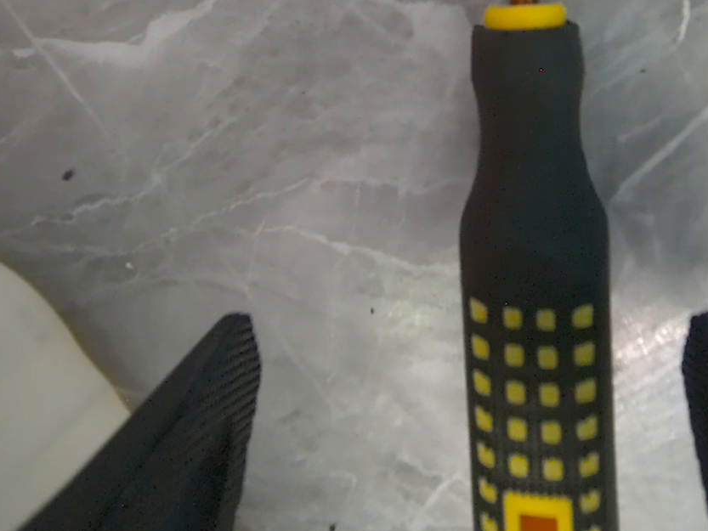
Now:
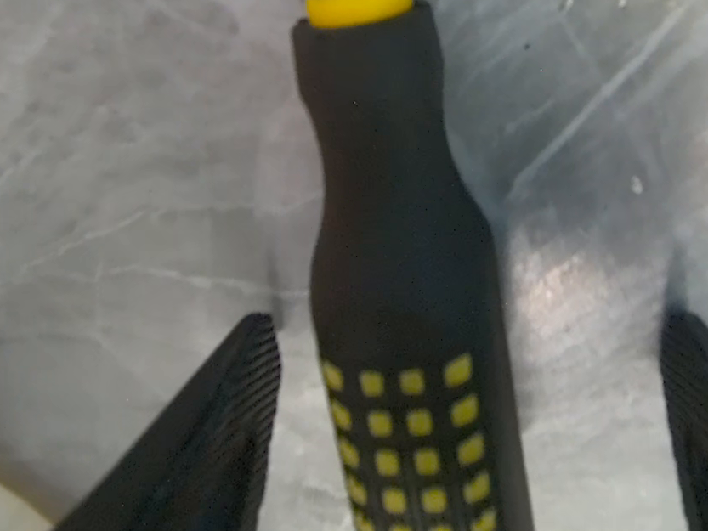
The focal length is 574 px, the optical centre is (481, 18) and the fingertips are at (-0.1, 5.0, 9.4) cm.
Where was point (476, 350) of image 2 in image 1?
[597, 306]
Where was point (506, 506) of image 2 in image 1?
[606, 456]
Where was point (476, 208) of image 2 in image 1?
[596, 197]
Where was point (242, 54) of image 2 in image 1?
[413, 55]
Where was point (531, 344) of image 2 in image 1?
[623, 337]
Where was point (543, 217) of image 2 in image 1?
[642, 220]
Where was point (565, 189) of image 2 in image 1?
[663, 197]
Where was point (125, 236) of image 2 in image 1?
[288, 199]
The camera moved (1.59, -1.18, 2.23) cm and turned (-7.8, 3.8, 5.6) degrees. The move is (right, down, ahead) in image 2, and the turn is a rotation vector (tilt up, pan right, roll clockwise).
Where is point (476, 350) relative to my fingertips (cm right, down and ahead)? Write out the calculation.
Same point in image 1: (597, 306)
Lens distortion: small
With the camera's turn undone = (597, 306) rotated by (7.8, -3.8, -5.6) degrees = (575, 201)
Shift in y = 201 - 350 = -149 px
Pixels from centre = 201 - 18 = 183 px
Depth = (focal length · move down - pixels from centre · move ahead) / shift = (574 · (-1.18) - 183 · 2.23) / (-149) = (-677.32 - 408.09) / (-149) = -1085.41 / (-149) = 7.3 cm
Right of the camera ≈ -0.1 cm
Down from the camera ≈ 3.9 cm
Offset = (right, down, depth) - fingertips = (-0.1, 3.9, 7.3) - (-0.1, 5.0, 9.4) = (0.0, -1.1, -2.1) cm
Would the fingertips close on that exact spot? no
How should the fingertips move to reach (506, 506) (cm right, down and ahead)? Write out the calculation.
Same point in image 1: (606, 456)
Lens distortion: small
With the camera's turn undone = (606, 456) rotated by (7.8, -3.8, -5.6) degrees = (592, 328)
Shift in y = 328 - 506 = -178 px
Pixels from centre = 328 - 18 = 310 px
Depth = (focal length · move down - pixels from centre · move ahead) / shift = (574 · (-1.18) - 310 · 2.23) / (-178) = (-677.32 - 691.3) / (-178) = -1368.62 / (-178) = 7.7 cm
Right of the camera ≈ 0.3 cm
Down from the camera ≈ 6.2 cm
Offset = (right, down, depth) - fingertips = (0.3, 6.2, 7.7) - (-0.1, 5.0, 9.4) = (0.4, 1.2, -1.7) cm
Would the fingertips close on that exact spot? yes
